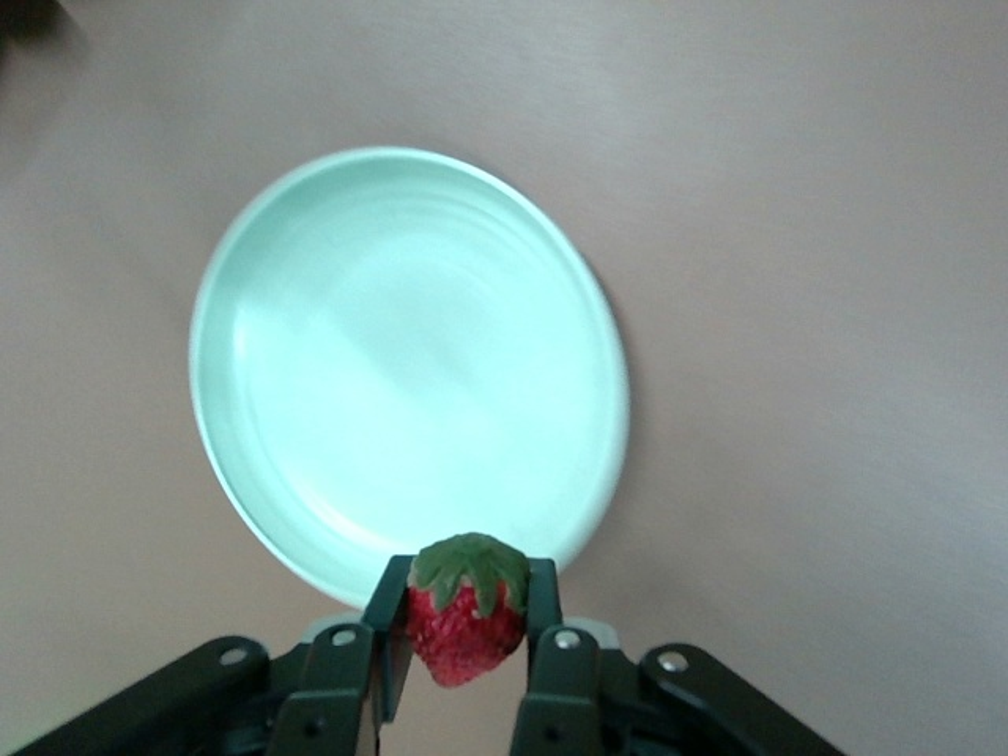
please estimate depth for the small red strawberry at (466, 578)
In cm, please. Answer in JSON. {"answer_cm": 13.5}
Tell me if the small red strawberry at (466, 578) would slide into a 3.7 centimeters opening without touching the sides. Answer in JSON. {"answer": true}
